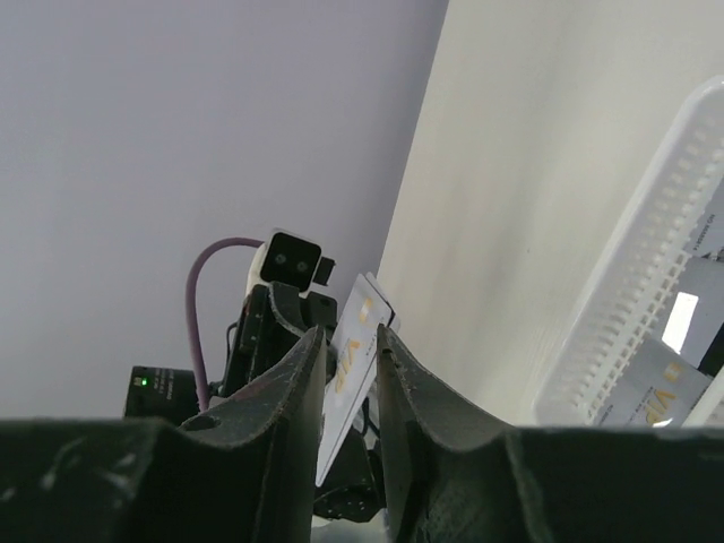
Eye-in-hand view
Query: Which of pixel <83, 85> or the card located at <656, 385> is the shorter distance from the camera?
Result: It looks like the card located at <656, 385> is nearer.
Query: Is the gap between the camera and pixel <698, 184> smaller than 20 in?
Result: yes
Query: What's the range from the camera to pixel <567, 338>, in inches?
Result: Maybe 13.1 in.
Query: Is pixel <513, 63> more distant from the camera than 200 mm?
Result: yes
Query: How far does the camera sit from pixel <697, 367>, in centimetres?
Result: Roughly 28.2 cm.
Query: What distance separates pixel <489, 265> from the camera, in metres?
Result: It's about 0.481 m away.
